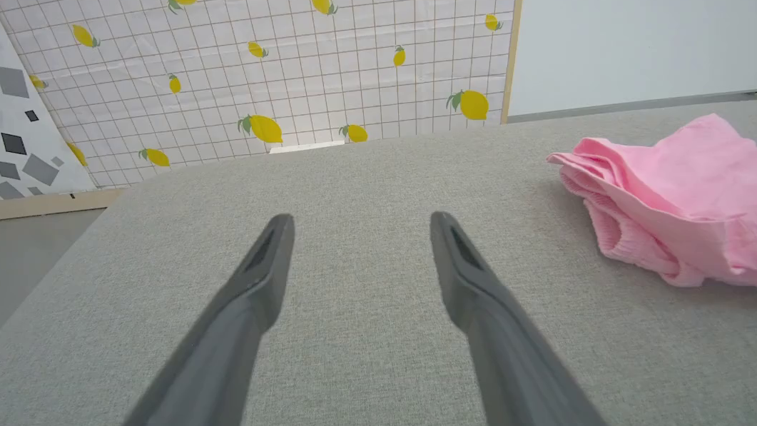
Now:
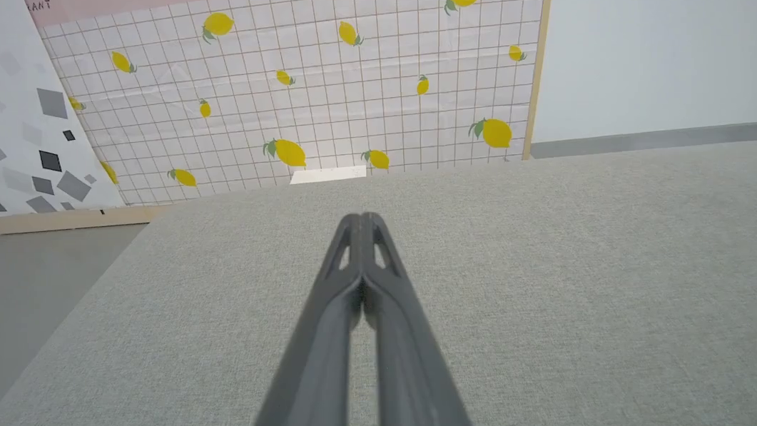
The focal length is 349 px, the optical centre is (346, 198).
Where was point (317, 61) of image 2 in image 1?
[291, 32]
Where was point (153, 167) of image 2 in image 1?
[123, 147]
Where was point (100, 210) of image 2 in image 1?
[70, 194]
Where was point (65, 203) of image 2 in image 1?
[33, 188]
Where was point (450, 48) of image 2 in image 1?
[426, 17]
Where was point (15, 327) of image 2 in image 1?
out of view
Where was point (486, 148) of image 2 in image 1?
[464, 121]
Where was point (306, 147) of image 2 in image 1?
[282, 123]
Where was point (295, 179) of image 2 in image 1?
[271, 154]
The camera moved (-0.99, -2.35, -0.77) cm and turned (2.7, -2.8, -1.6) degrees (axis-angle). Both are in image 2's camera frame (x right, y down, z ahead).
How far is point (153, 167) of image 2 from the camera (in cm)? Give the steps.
Same point in image 1: (123, 147)
Lens distortion: small
Without the rotation = (123, 147) rotated by (-2.7, 2.8, 1.6) degrees = (149, 159)
Shift in y = 159 - 167 = -8 px, too small to triangulate
Estimated depth ≈ 106.0 cm
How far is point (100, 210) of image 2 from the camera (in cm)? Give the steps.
Same point in image 1: (70, 194)
Lens distortion: small
Without the rotation = (70, 194) rotated by (-2.7, 2.8, 1.6) degrees = (97, 203)
Shift in y = 203 - 210 = -7 px, too small to triangulate
Estimated depth ≈ 115.4 cm
